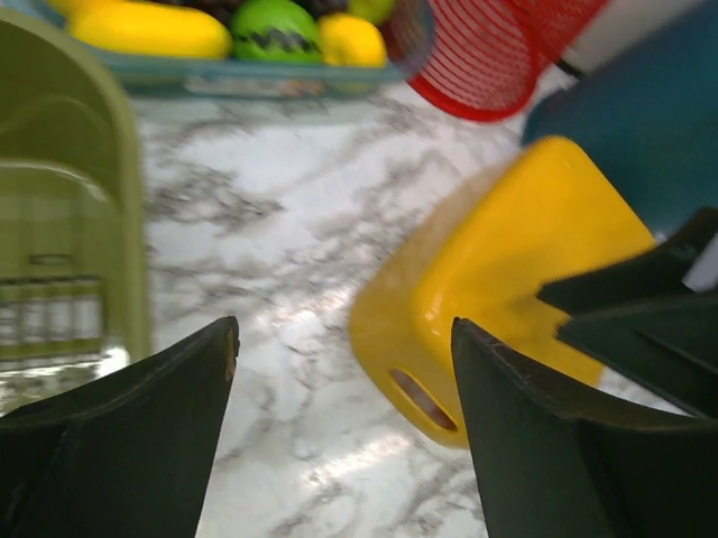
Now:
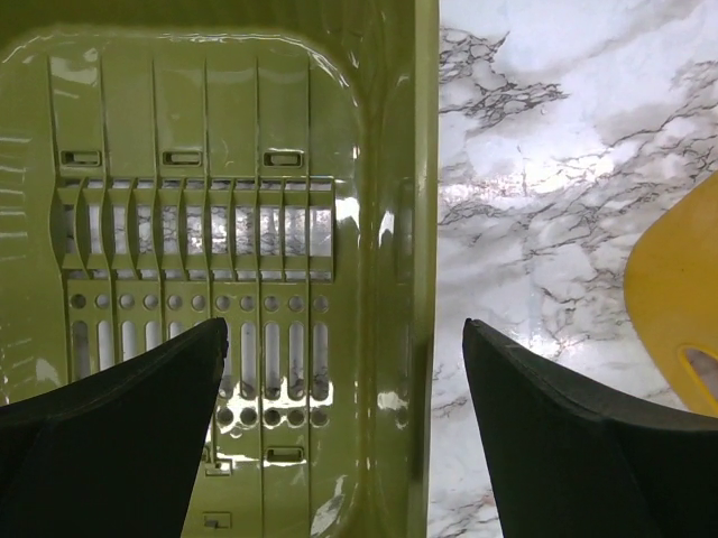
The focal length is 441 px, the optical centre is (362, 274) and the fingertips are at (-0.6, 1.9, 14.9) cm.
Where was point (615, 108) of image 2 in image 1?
[319, 216]
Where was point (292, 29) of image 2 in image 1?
[61, 160]
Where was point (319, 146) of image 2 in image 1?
[85, 248]
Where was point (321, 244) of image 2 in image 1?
[89, 328]
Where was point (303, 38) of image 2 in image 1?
[70, 168]
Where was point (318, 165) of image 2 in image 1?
[85, 262]
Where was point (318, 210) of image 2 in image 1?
[87, 298]
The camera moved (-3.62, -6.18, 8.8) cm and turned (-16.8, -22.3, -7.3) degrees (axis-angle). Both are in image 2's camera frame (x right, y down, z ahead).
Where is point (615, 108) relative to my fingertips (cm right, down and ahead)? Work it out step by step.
In image 1: (319, 216)
Lens distortion: small
With the camera's turn undone = (319, 216) rotated by (16.8, 22.3, 7.3) degrees = (518, 74)
Parallax in x = 518 - 615 = -97 px
Pixels from centre = 518 - 362 = 156 px
Depth = (focal length * move right - pixels from centre * move ahead) / parallax = (441 * (-3.62) - 156 * 8.8) / (-97) = (-1596.42 - 1372.8) / (-97) = -2969.22 / (-97) = 30.6 cm
Right of the camera ~ 17.8 cm
Down from the camera ~ -11.7 cm
From the fingertips = (right, down, depth) - fingertips = (17.8, -11.7, 30.6) - (-0.6, 1.9, 14.9) = (18.4, -13.6, 15.7) cm
Between the fingers? no
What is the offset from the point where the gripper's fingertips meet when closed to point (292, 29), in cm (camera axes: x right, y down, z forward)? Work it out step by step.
In image 1: (61, 160)
Lens distortion: too large to triangulate
Estimated depth ~ 26.8 cm
Right of the camera ~ -4.3 cm
Down from the camera ~ -15.1 cm
From the fingertips = (right, down, depth) - fingertips = (-4.3, -15.1, 26.8) - (-0.6, 1.9, 14.9) = (-3.7, -17.0, 11.9) cm
Between the fingers? no
